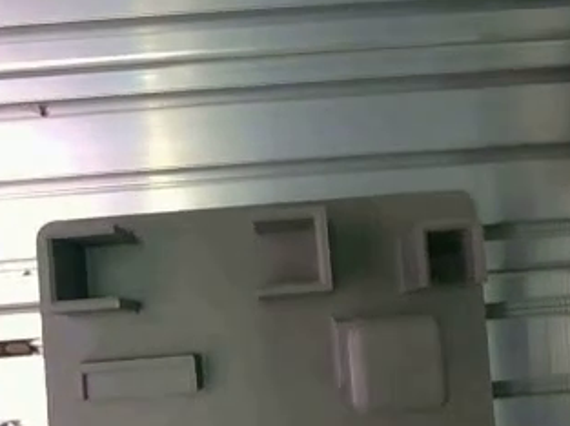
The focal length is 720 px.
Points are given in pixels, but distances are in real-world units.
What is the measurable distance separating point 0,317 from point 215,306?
4.27 inches

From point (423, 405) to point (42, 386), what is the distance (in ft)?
0.706

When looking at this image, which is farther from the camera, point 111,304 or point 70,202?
point 70,202

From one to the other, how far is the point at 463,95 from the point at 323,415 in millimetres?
177

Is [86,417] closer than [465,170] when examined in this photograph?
Yes

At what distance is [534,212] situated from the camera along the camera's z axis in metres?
0.368

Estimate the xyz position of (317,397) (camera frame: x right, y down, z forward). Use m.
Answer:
(0.016, 0.090, 0.345)

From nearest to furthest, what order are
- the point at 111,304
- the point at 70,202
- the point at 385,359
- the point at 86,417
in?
the point at 385,359 → the point at 111,304 → the point at 86,417 → the point at 70,202

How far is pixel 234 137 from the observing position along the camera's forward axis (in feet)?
1.221

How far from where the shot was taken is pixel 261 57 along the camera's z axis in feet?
1.246

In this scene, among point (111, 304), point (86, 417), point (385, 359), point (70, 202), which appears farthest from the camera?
point (70, 202)

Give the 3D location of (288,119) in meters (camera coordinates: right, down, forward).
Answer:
(0.002, -0.047, 0.374)

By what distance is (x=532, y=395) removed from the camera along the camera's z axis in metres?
0.353

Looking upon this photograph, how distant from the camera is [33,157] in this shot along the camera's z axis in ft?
1.213

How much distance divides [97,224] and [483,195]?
19.0 cm

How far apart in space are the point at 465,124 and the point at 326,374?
5.71 inches

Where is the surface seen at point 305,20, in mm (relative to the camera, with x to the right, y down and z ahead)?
(10, -97, 383)

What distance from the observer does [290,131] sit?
0.373 m

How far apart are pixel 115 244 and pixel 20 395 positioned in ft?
0.292

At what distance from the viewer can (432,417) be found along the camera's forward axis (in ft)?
1.133

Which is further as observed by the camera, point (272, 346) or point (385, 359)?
point (272, 346)

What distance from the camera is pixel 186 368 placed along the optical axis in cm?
33.5

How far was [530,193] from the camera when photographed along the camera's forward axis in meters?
0.369
